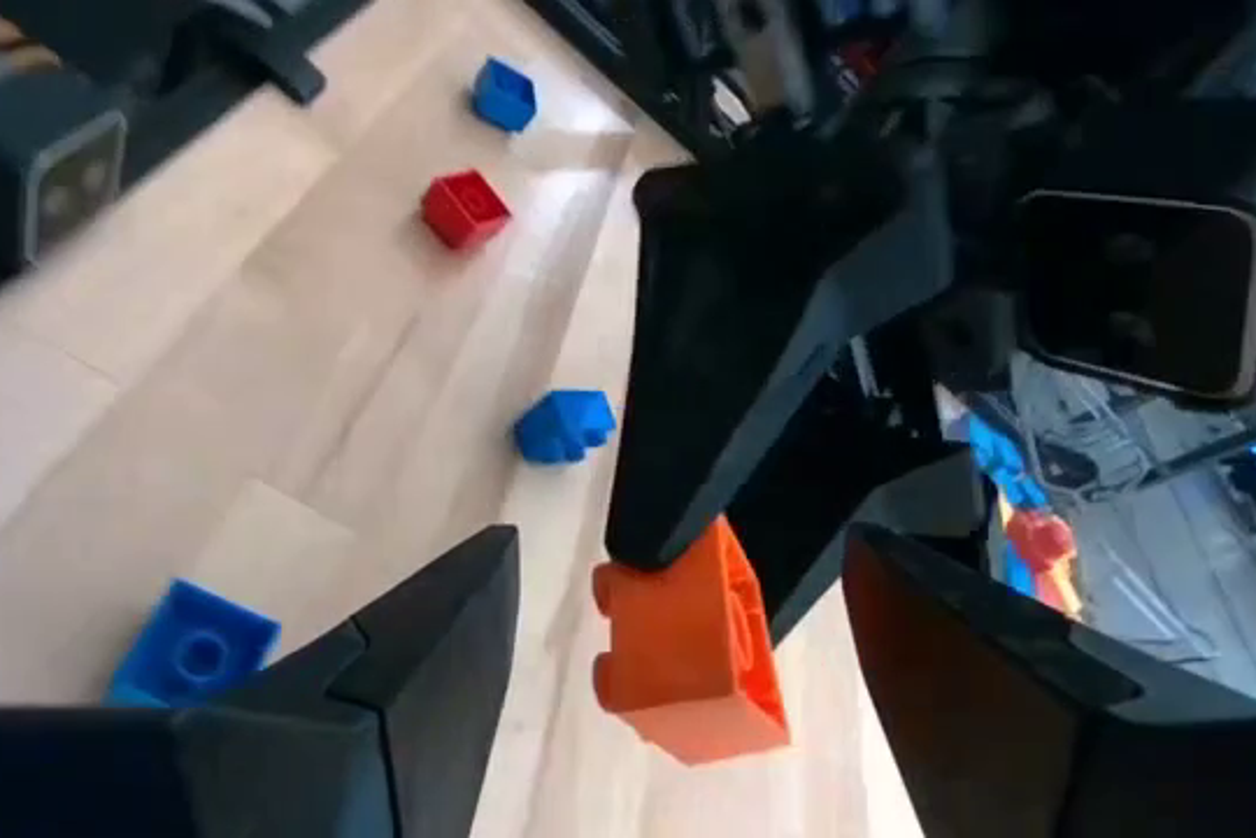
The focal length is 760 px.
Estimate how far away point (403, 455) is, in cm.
30.2
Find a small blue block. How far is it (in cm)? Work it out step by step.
Pixel: (568, 422)
Opposite edges: (565, 392), (565, 462)
Apparent size = 462 - 392 = 70 px
True size ~ 3.1 cm
Depth = focal length * true size / apparent size = 760 * 3.1 / 70 = 33.7 cm
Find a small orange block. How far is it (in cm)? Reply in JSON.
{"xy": [682, 678], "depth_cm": 10.9}
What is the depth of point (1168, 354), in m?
0.149
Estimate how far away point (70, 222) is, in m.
0.242
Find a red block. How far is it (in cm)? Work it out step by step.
Pixel: (466, 212)
Opposite edges: (437, 180), (487, 238)
Apparent size = sqrt((487 - 437)**2 + (238 - 180)**2) = 77 px
True size ~ 3.6 cm
Depth = focal length * true size / apparent size = 760 * 3.6 / 77 = 35.5 cm
